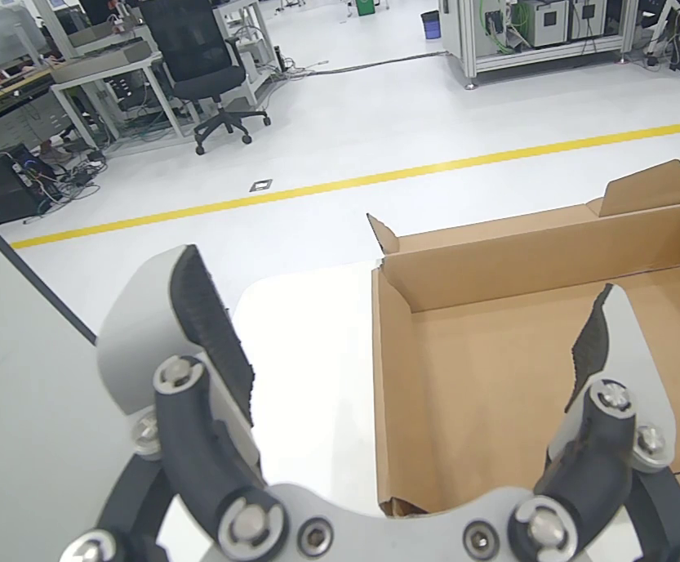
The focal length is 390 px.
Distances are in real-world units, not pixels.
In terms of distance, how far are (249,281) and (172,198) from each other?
1198 mm

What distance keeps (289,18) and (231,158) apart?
415.5cm

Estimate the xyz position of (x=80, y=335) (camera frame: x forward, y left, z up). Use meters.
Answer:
(0.592, 0.364, -0.076)

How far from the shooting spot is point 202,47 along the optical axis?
283.4 centimetres

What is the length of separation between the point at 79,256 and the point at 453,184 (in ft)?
6.896

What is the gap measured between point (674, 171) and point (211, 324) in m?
0.467

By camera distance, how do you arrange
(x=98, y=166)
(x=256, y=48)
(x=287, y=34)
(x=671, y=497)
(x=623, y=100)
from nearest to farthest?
(x=671, y=497) < (x=623, y=100) < (x=98, y=166) < (x=256, y=48) < (x=287, y=34)

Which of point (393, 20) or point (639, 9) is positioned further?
point (393, 20)

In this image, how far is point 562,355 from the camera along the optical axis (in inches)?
12.56

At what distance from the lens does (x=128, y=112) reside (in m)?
3.922

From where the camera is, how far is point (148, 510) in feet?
0.269

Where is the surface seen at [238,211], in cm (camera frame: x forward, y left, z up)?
(223.0, 55.4, 38.1)

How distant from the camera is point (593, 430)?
0.072 m

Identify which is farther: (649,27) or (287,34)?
(287,34)

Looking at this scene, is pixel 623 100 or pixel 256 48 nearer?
pixel 623 100

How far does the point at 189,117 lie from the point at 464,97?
247.4cm

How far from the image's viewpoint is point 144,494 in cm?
8.2

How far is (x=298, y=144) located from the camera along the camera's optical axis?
2721 mm

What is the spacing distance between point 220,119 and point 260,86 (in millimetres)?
971

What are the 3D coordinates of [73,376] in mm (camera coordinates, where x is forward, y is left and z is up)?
(577, 365, -131)

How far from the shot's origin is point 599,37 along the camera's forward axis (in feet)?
8.260

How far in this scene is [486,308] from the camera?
38.4 centimetres

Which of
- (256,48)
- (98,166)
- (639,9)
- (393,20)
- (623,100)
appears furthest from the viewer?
(393,20)
